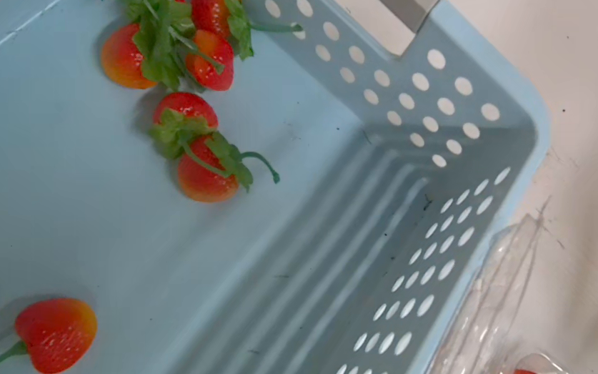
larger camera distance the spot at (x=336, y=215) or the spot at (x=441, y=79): the spot at (x=336, y=215)
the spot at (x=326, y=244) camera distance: 22.9cm
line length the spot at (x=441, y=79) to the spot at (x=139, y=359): 16.1cm
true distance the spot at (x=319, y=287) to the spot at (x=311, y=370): 3.5cm
